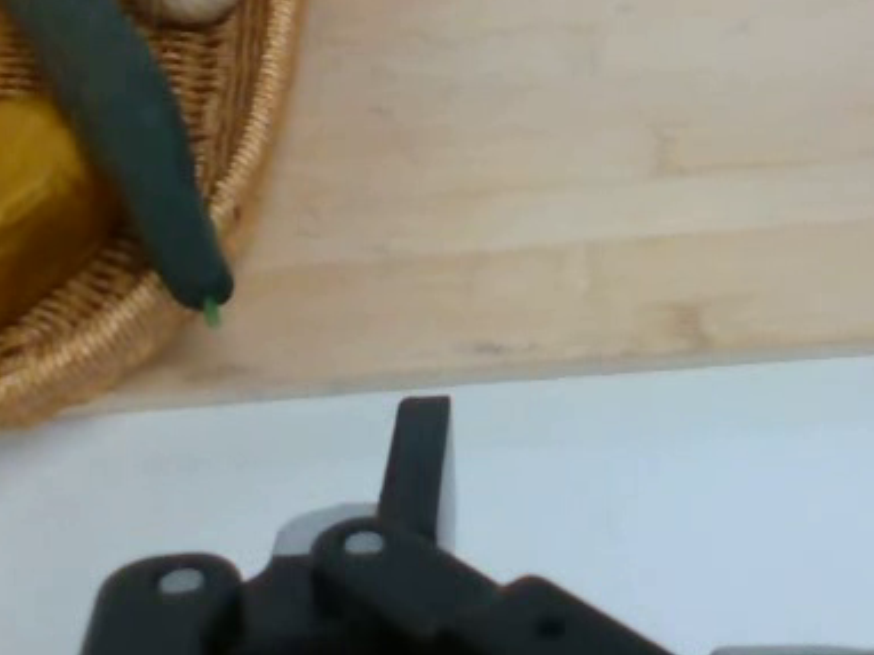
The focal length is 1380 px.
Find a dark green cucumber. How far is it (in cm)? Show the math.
Location: (104, 74)
Edges: (35, 56), (119, 6)
Apparent span = √((119 − 35)² + (56 − 6)²) = 98 px
Physical span ≈ 3.5 cm
Distance from the camera = focal length × physical span ÷ apparent span = 1380 × 3.5 ÷ 98 = 49.3 cm
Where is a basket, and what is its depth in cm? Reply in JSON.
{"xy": [78, 353], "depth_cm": 42.8}
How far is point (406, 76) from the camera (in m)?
0.55
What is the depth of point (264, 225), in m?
0.53
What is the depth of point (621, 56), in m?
0.55
